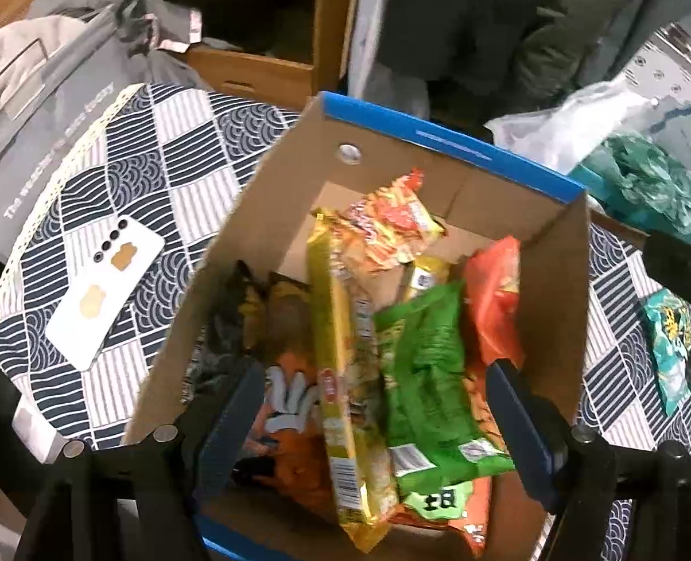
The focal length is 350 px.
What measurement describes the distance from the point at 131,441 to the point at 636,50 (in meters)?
0.671

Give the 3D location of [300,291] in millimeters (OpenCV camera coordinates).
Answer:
(-32, 8, 248)

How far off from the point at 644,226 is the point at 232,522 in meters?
0.640

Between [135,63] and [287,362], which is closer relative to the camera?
[287,362]

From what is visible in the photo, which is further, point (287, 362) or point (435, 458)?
point (287, 362)

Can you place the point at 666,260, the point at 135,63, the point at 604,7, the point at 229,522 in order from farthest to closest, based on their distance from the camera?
the point at 135,63 → the point at 604,7 → the point at 229,522 → the point at 666,260

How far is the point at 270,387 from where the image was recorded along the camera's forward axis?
199 millimetres

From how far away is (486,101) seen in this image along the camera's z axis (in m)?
0.491

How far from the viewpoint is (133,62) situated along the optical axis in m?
0.562

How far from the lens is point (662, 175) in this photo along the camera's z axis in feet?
1.008

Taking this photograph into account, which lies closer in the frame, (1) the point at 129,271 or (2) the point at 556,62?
(1) the point at 129,271

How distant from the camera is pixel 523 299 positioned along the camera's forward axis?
0.935ft

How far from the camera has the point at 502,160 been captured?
232 millimetres

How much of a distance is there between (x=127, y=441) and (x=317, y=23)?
67.6cm

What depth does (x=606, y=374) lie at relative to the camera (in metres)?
0.282

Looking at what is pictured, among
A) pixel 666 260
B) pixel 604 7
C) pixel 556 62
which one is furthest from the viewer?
pixel 556 62

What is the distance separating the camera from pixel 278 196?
0.253m

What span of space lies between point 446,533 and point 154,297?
32.8 cm

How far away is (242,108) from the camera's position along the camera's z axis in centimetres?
36.4

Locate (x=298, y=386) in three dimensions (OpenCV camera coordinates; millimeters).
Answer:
(-29, 64, 204)

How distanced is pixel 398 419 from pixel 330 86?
712 millimetres

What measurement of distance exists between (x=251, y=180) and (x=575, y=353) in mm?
227

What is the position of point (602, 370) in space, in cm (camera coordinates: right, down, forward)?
(26.1, 9.6, 28.3)
